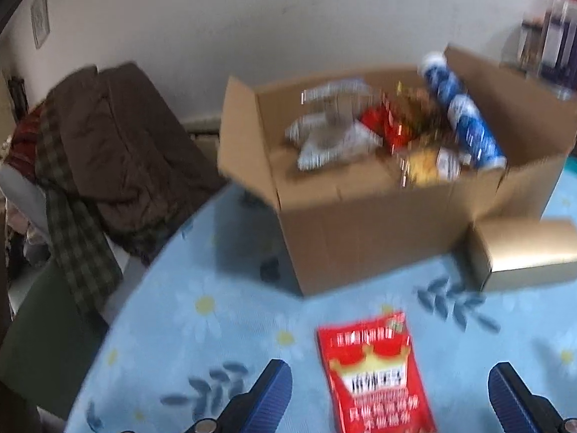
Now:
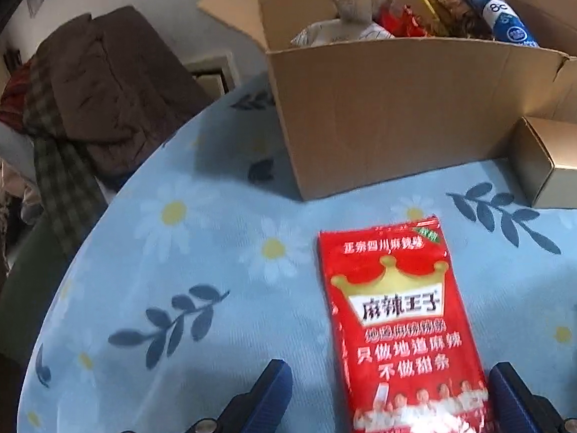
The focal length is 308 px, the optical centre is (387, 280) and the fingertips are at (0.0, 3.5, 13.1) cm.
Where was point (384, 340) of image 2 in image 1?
[366, 403]
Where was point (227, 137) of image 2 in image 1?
[238, 236]
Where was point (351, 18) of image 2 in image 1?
[335, 121]
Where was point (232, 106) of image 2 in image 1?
[238, 202]
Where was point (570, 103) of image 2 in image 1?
[516, 201]
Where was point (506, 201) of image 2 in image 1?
[459, 291]
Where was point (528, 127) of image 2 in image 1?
[475, 233]
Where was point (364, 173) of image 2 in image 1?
[349, 277]
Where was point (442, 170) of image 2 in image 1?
[409, 268]
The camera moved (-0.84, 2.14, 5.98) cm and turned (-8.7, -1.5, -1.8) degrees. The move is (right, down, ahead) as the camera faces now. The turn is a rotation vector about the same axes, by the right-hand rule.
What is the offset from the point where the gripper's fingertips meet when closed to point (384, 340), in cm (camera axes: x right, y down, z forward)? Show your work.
Same point in image 1: (366, 403)
Lens distortion: too large to triangulate
Depth: about 11.4 cm
Right of the camera = (x - centre x) * depth / focal length = (384 - 387) * 11.4 / 308 = -0.1 cm
Down from the camera = (y - centre y) * depth / focal length = (340 - 280) * 11.4 / 308 = 2.2 cm
Offset = (right, down, depth) - fingertips = (-0.1, 2.2, 11.4) - (0.0, 3.5, 13.1) = (-0.1, -1.3, -1.7) cm
Between the fingers? maybe
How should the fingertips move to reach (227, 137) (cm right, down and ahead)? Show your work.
Same point in image 1: (238, 236)
Lens distortion: too large to triangulate
Depth: about 17.8 cm
Right of the camera: about -11.3 cm
Down from the camera: about -10.1 cm
Offset = (right, down, depth) - fingertips = (-11.3, -10.1, 17.8) - (0.0, 3.5, 13.1) = (-11.3, -13.6, 4.7) cm
Between the fingers? no
